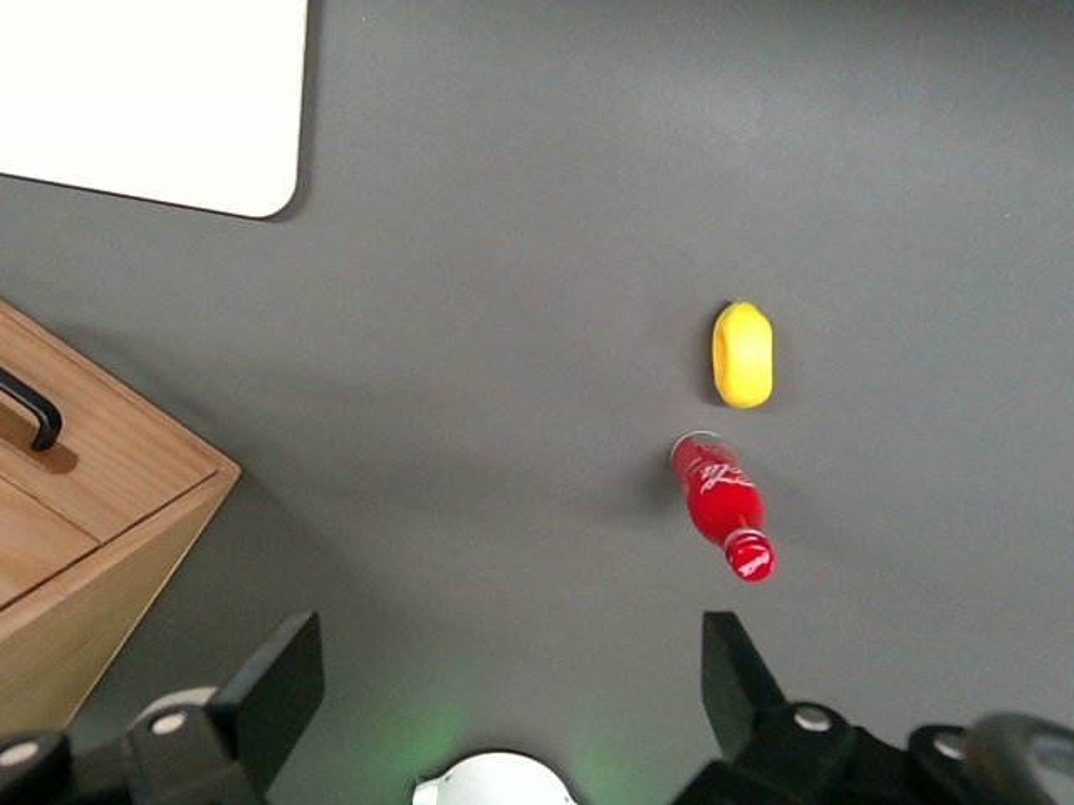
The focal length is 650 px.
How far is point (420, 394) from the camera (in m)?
0.565
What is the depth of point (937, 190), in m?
0.512
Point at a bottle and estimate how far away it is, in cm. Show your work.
Location: (725, 503)
Edge pixels: (693, 522), (755, 491)
Apparent size = √((755 - 693)² + (522 - 491)²) = 69 px
Real size ≈ 4.9 cm
Depth = focal length × real size / apparent size = 650 × 4.9 / 69 = 46.2 cm
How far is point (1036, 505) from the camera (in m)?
0.580
